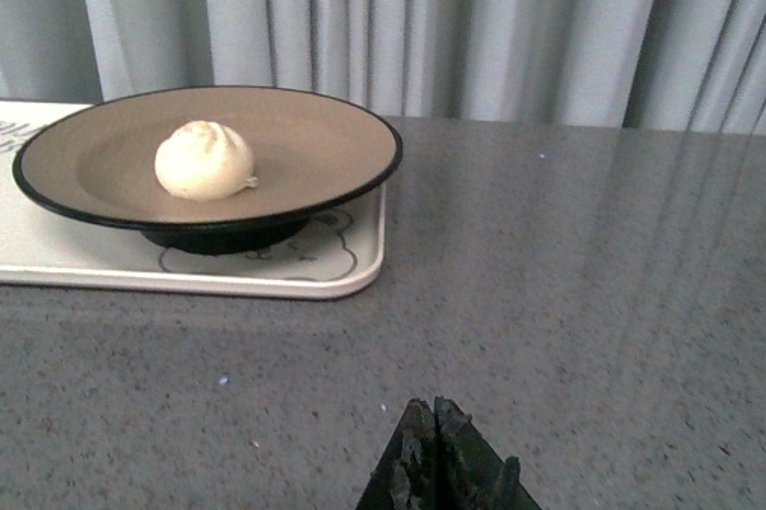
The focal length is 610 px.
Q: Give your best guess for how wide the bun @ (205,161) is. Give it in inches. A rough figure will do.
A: Looks like 2 inches.
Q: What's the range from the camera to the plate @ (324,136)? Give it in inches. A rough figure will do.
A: The camera is 17 inches from the plate @ (324,136).
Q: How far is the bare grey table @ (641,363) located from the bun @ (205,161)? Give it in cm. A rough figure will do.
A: Estimated: 25 centimeters.
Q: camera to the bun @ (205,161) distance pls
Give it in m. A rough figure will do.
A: Depth: 0.34 meters.
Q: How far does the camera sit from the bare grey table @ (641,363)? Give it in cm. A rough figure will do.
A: The bare grey table @ (641,363) sits about 28 centimeters away.
